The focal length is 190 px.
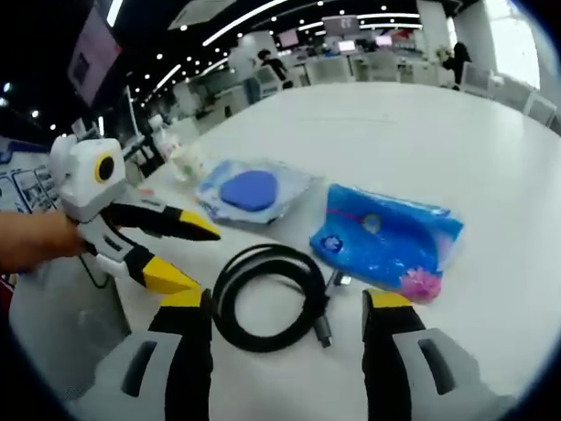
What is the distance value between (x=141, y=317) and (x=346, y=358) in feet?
0.806

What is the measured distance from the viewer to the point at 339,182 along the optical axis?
252mm

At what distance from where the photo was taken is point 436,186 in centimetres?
18.9

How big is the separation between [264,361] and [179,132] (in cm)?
224.4

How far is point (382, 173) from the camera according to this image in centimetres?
23.9

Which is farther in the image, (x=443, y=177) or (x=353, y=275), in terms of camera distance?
(x=443, y=177)

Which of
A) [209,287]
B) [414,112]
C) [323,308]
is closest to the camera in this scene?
[323,308]

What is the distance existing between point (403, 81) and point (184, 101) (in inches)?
202.24

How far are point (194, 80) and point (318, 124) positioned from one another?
217.16 inches

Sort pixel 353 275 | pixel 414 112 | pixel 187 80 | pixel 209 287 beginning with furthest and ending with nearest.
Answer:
1. pixel 187 80
2. pixel 414 112
3. pixel 209 287
4. pixel 353 275

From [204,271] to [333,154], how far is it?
0.876 feet

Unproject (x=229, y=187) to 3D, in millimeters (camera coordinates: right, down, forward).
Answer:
(-84, -38, 308)

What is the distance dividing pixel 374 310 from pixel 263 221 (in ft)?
0.520

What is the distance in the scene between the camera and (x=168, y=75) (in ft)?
11.961

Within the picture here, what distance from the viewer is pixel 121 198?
0.154m

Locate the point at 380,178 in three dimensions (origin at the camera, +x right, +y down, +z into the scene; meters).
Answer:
(0.133, -0.042, 0.232)

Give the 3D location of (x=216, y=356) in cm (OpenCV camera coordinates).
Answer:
(-5.8, 13.1, 13.1)

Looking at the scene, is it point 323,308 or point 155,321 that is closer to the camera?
point 155,321

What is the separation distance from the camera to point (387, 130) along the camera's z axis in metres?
0.324

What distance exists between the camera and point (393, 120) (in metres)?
0.352

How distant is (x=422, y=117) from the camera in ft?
1.098

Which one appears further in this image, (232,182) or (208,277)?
(232,182)

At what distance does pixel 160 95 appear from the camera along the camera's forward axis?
3.831 meters
